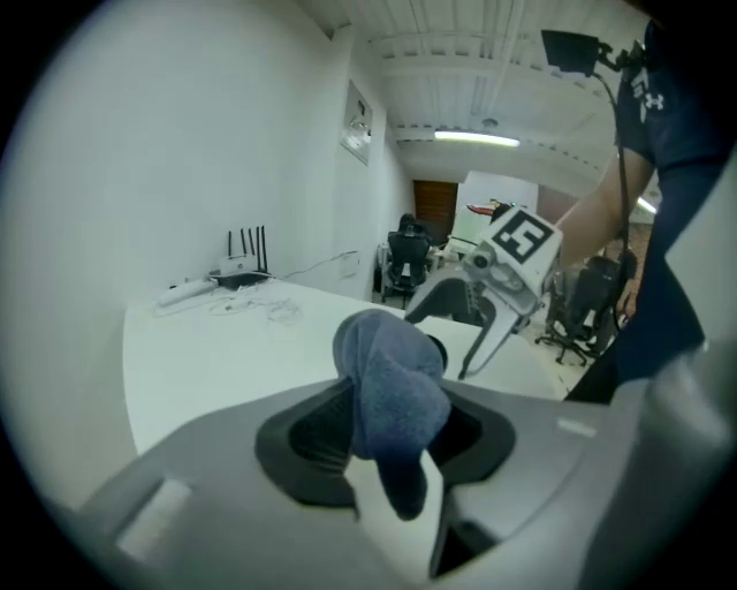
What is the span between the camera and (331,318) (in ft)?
1.443

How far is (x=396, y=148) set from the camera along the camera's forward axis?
2600 mm

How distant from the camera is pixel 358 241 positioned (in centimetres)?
148.1

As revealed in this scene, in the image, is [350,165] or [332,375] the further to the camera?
[350,165]

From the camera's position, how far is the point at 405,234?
176.7 centimetres

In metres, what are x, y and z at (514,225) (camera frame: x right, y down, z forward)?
(0.153, -0.074, 0.154)

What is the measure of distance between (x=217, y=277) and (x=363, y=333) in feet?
2.480

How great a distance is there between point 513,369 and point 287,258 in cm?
118.6

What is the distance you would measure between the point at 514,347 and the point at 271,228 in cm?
118.5

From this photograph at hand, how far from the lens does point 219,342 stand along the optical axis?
0.289m

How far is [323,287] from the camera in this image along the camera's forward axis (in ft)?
3.849

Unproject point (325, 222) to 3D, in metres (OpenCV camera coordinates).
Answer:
(-0.321, -0.452, 1.063)

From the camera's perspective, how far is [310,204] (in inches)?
42.47

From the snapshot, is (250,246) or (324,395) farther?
(250,246)

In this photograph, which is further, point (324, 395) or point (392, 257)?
point (392, 257)

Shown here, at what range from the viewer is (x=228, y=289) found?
1.746 feet

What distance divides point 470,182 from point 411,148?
1.434 m
